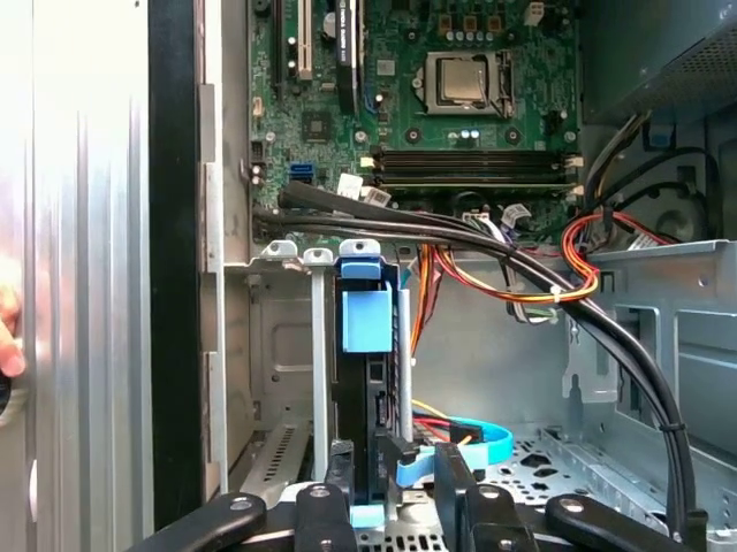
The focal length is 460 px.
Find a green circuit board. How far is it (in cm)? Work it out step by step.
Position in the image: (400, 37)
Edges: (252, 104), (575, 88)
Size in the image = √((575 - 252)² + (104 - 88)²) = 323 px
Physical size ≈ 24.2 cm
Depth = focal length · physical size / size in the image = 460 · 24.2 / 323 = 34.5 cm
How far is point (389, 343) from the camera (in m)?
0.195
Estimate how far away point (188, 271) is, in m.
0.174
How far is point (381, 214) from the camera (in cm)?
26.5
